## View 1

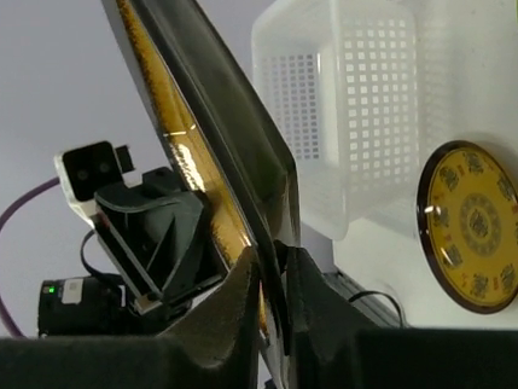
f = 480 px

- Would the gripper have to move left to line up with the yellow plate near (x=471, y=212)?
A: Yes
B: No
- B
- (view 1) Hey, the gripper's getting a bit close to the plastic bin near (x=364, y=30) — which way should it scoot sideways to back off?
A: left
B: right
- A
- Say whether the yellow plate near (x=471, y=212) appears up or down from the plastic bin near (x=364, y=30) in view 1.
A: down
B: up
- A
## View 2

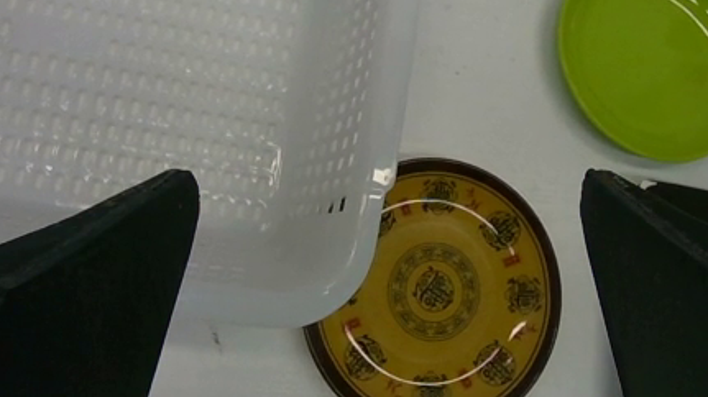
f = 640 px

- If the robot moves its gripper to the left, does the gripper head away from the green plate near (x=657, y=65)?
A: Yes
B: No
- A
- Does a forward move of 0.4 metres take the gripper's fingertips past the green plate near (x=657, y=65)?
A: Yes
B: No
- A
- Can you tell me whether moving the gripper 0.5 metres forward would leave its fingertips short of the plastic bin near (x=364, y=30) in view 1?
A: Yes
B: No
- B
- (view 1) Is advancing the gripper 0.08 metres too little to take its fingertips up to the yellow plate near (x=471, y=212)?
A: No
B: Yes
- B
